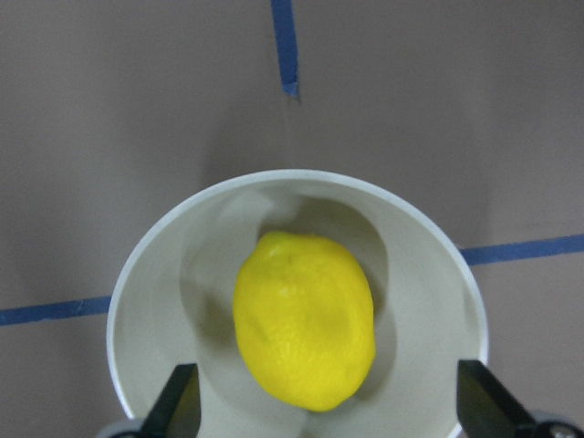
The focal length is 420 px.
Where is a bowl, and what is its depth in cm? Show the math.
Position in the image: (147, 275)
Edge pixels: (110, 303), (483, 303)
Apparent size = 483 - 110 = 373 px
Actual size: about 14.2 cm
Depth = focal length * actual size / apparent size = 420 * 14.2 / 373 = 16.0 cm
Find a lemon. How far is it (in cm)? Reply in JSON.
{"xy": [303, 319], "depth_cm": 18.3}
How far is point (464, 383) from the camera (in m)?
0.139
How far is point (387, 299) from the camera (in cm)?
22.7
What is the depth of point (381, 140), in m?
0.217
